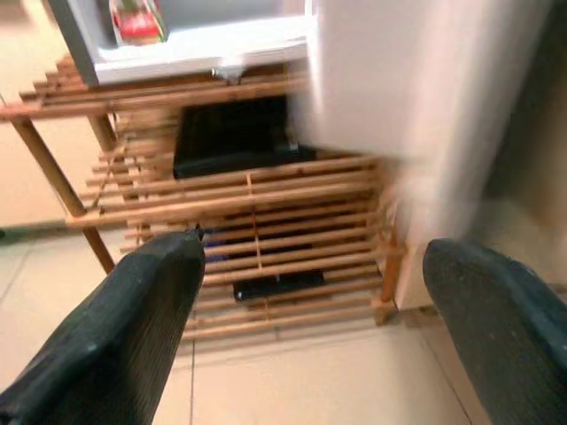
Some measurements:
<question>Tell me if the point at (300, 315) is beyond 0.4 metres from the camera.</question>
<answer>yep</answer>
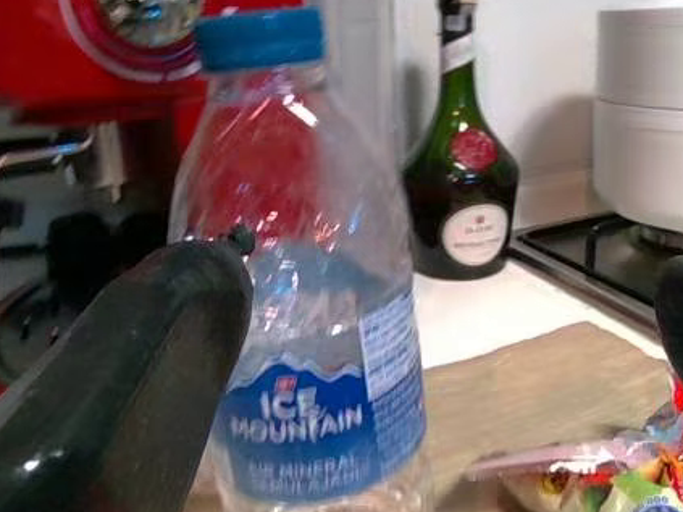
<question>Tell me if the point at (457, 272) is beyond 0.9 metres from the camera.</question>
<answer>nope</answer>
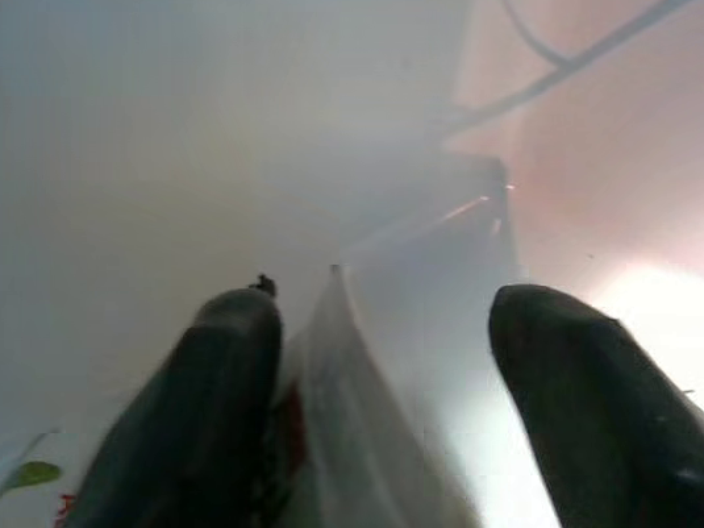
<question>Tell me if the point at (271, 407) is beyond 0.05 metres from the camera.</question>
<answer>yep</answer>
